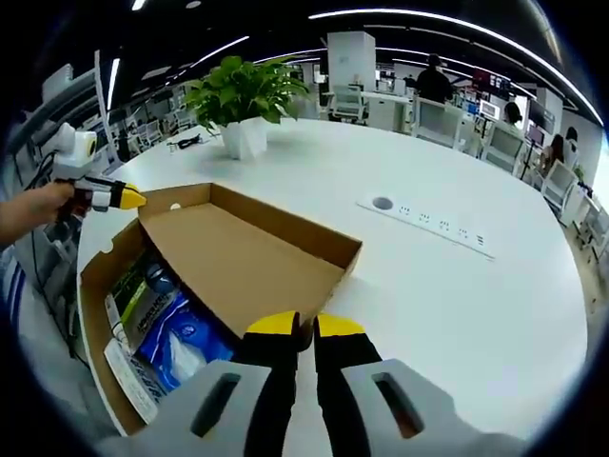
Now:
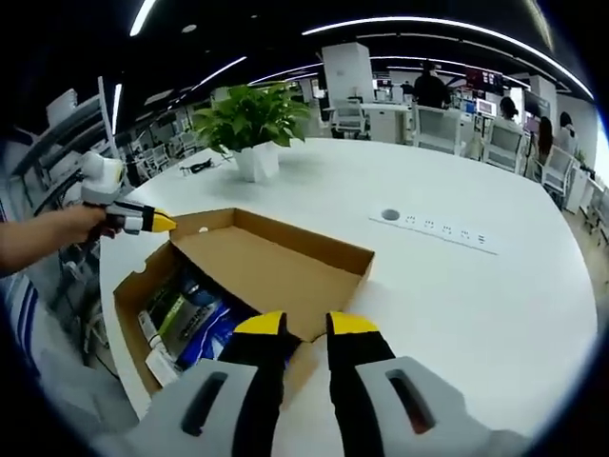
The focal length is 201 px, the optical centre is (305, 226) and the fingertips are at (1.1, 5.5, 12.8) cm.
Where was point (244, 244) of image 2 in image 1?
[218, 224]
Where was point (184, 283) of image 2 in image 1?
[148, 266]
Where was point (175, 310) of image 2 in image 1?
[137, 297]
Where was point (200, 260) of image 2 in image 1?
[161, 242]
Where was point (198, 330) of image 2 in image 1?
[156, 322]
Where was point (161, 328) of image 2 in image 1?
[123, 316]
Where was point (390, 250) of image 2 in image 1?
[379, 241]
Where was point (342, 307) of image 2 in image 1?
[322, 303]
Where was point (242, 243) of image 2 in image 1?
[216, 223]
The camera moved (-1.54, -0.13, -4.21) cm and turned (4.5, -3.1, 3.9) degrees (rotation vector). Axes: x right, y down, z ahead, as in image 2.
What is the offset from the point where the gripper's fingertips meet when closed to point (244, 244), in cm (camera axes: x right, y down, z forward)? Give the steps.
In image 1: (218, 224)
Lens distortion: too large to triangulate
Depth ≈ 33.5 cm
Right of the camera ≈ -10.6 cm
Down from the camera ≈ 3.1 cm
From the fingertips = (right, down, depth) - fingertips = (-10.6, 3.1, 33.5) - (1.1, 5.5, 12.8) = (-11.7, -2.4, 20.7) cm
Between the fingers? no
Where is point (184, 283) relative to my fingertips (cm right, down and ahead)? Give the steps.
In image 1: (148, 266)
Lens distortion: too large to triangulate
Depth ≈ 26.7 cm
Right of the camera ≈ -19.2 cm
Down from the camera ≈ 9.0 cm
From the fingertips = (right, down, depth) - fingertips = (-19.2, 9.0, 26.7) - (1.1, 5.5, 12.8) = (-20.3, 3.5, 13.9) cm
Between the fingers? no
